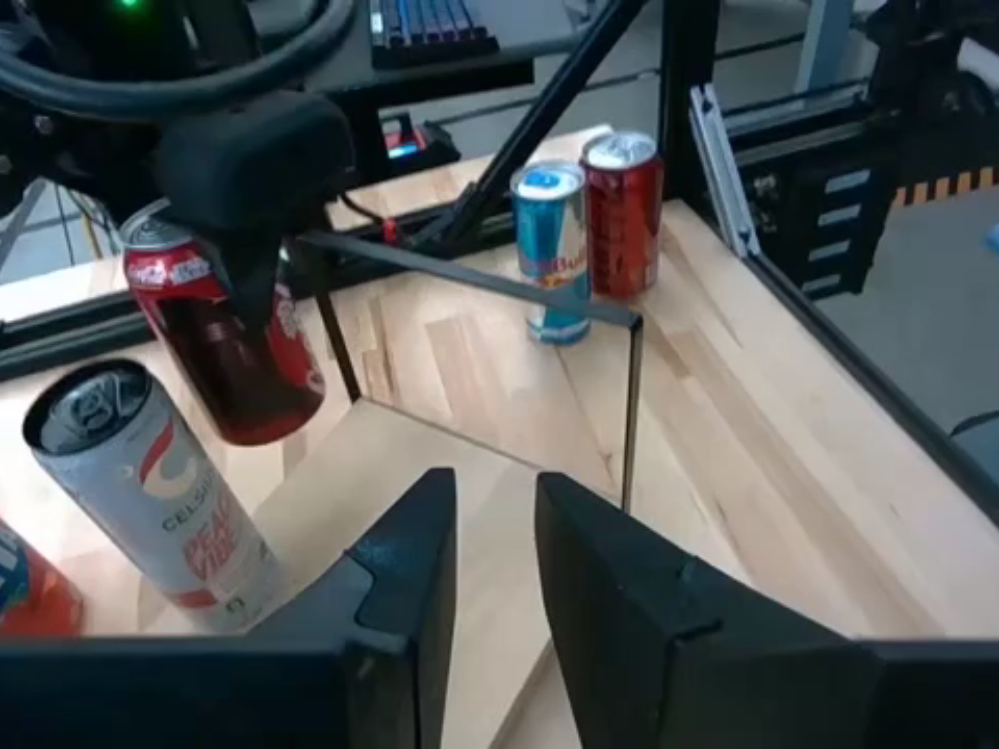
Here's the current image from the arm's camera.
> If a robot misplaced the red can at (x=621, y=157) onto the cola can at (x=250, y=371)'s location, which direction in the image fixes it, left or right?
Right.
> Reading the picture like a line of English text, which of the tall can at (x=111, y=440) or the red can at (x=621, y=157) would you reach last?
The red can.
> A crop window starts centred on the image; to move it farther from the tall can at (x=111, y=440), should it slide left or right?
Right.
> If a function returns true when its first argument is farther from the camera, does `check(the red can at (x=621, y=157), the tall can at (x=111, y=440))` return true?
Yes.
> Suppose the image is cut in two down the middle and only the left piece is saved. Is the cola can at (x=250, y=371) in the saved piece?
Yes.
